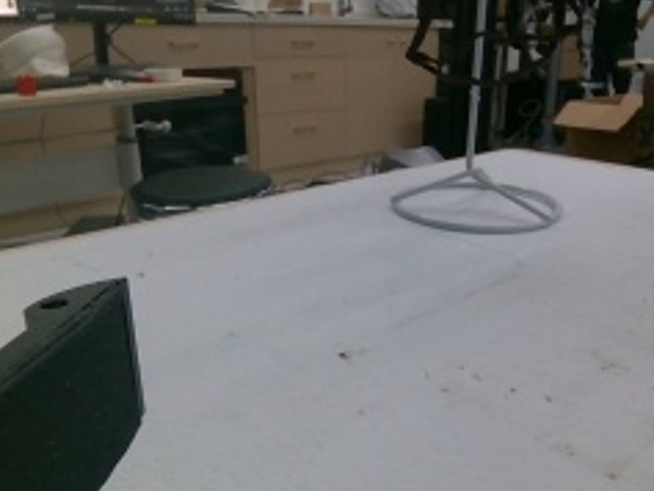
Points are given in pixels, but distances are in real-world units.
Kindly provide the distance between pixel (x=175, y=1) and pixel (x=351, y=395).
Answer: Approximately 1.97 m.
nearer the camera? pixel (x=274, y=142) or pixel (x=591, y=153)
Answer: Pixel (x=591, y=153).
What's the camera's distance to pixel (x=255, y=131)?
Answer: Approximately 2.98 m.
I need the actual distance from pixel (x=591, y=153) to pixel (x=602, y=103), not the on-screen one.
Answer: Approximately 0.21 m.
What is the range offset of pixel (x=175, y=1) behind pixel (x=351, y=395)?
Answer: Approximately 1.72 m.
How much further away from here is pixel (x=343, y=67) than pixel (x=602, y=103)?
Answer: Approximately 0.88 m.
